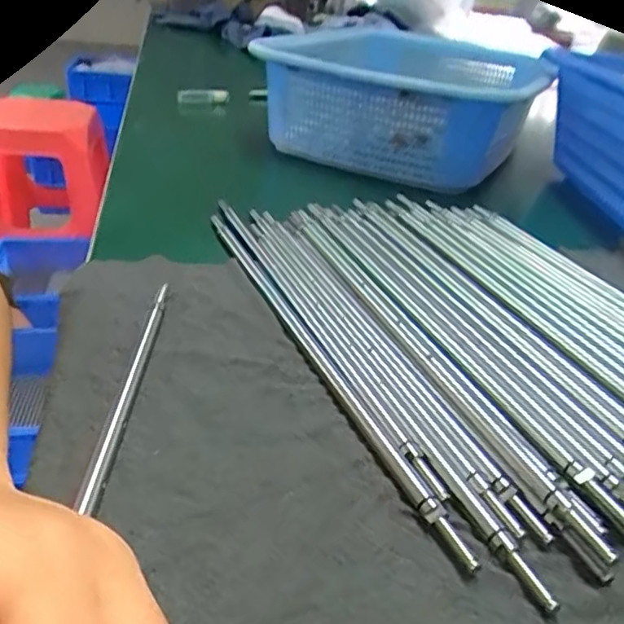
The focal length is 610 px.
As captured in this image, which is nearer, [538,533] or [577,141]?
[538,533]

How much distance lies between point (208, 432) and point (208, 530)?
0.045m

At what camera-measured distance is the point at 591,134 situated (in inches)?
18.10

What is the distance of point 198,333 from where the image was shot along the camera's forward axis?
0.288 meters

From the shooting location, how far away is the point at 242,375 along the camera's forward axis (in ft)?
0.870

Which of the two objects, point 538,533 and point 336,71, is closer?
point 538,533

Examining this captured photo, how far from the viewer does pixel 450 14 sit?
99.9 cm

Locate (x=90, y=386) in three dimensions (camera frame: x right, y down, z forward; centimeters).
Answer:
(-9.0, 3.0, 24.9)

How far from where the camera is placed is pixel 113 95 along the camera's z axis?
1687mm

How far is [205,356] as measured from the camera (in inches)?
10.74

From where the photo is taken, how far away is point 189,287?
0.319 metres

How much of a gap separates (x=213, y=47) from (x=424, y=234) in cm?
66.5

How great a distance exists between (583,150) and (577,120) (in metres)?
0.026

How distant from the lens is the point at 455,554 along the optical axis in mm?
196

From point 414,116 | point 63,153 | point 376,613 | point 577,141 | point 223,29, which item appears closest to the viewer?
point 376,613

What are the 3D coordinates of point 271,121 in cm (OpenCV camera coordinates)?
(-3.4, -16.1, 52.0)

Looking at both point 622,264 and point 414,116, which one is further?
point 414,116

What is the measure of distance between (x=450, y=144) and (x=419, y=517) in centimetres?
31.3

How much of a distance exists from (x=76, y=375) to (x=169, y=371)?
1.48 inches

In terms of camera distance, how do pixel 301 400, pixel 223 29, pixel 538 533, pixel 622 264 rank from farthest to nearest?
pixel 223 29 → pixel 622 264 → pixel 301 400 → pixel 538 533

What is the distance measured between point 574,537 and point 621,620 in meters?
0.027

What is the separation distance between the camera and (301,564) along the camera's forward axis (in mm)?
189

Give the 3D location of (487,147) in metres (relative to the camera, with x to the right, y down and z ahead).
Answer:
(0.132, -0.124, 0.462)
